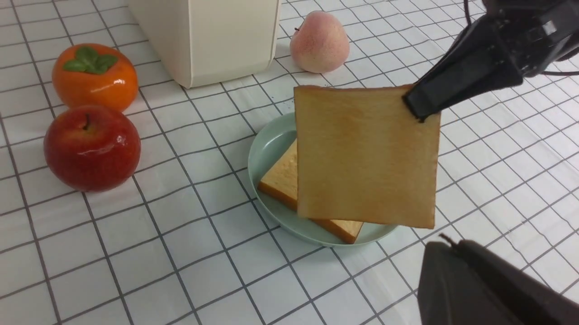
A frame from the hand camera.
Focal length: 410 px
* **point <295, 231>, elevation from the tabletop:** 0.7 inches
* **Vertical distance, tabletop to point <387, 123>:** 6.2 inches
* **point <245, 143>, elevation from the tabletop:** 0.0 inches
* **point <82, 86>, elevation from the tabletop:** 2.1 inches
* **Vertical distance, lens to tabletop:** 14.3 inches
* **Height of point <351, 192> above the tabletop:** 4.1 inches
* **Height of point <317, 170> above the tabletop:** 4.3 inches
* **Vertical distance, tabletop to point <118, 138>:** 2.5 inches
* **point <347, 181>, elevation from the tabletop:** 4.3 inches
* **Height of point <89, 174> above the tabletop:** 1.8 inches
